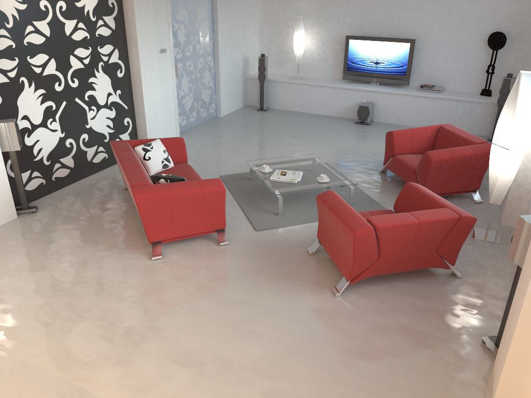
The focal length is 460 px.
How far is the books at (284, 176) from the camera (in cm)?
581.3
